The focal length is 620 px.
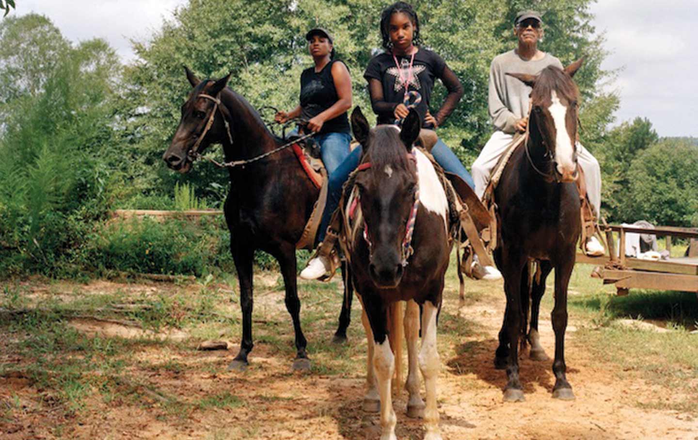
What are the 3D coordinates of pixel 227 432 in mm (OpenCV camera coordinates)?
(-855, 1499, 4363)

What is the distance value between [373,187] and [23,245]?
9.02m

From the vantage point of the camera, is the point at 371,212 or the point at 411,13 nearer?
the point at 371,212

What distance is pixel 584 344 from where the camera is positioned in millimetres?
7312

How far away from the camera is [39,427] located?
4.19m

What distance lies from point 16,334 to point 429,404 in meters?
4.94

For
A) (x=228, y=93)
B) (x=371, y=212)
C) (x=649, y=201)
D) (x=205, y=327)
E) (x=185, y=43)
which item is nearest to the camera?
(x=371, y=212)

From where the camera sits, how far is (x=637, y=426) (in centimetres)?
458

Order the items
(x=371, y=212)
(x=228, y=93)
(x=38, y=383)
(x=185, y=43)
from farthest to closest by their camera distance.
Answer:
(x=185, y=43), (x=228, y=93), (x=38, y=383), (x=371, y=212)

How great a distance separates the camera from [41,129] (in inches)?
500

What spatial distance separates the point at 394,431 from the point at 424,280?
3.52 feet

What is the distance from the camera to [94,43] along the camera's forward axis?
123 ft

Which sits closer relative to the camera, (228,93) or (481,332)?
(228,93)

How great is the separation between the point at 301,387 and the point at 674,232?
19.4 ft

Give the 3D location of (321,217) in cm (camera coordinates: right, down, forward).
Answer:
(-28, -2, 629)

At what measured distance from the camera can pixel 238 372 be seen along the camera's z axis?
6070 mm

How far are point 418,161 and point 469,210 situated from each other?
40.5 inches

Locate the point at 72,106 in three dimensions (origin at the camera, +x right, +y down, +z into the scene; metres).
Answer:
(-5.95, -2.44, 13.36)

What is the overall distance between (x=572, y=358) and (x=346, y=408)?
299cm

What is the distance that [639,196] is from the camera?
147ft

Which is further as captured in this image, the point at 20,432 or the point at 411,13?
the point at 411,13

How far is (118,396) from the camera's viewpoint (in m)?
4.98

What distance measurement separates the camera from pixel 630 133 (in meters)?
51.0
